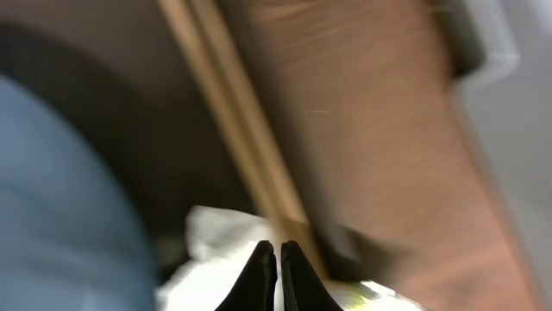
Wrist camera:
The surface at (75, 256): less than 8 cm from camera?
no
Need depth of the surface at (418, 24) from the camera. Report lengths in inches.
Depth: 6.6 in.
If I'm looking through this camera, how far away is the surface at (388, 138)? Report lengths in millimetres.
Its depth is about 159 mm.
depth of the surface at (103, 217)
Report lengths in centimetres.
The surface at (103, 217) sits about 12.9 cm away.
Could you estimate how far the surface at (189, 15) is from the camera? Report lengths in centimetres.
I'd say 14.2 cm.
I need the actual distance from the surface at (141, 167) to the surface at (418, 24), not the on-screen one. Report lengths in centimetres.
Just about 17.6 cm.
